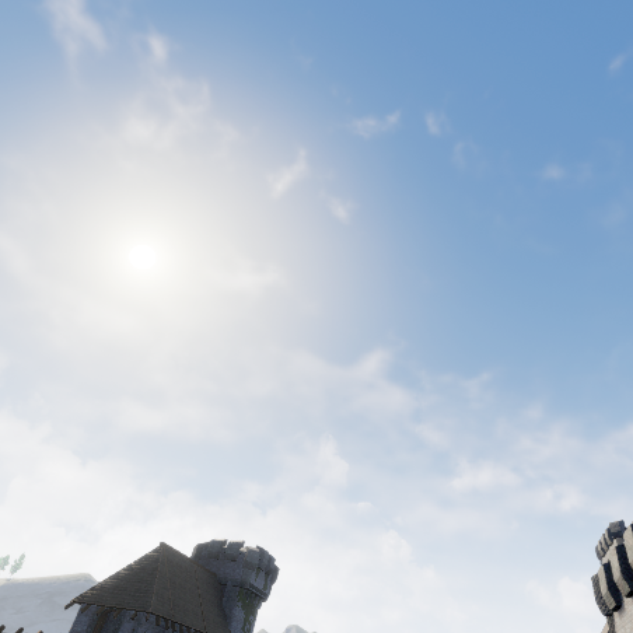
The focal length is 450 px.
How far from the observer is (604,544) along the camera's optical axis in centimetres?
5696

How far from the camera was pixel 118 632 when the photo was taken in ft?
114

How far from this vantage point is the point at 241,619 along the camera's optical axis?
48.1 m

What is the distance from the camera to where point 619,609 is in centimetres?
2070

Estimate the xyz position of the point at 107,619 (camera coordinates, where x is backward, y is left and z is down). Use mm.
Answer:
(-38538, 16739, 24878)

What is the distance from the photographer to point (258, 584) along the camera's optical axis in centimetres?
5061

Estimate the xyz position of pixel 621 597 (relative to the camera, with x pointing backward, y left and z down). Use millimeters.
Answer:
(-20428, -14943, 13655)

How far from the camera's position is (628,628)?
19604mm

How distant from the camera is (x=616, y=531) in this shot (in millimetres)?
53220

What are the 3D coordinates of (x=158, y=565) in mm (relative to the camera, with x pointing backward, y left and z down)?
(-39070, 12818, 20902)

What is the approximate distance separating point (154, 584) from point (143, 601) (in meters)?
1.56

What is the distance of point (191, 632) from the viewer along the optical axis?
39.0 m

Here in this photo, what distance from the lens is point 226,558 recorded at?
50.2m
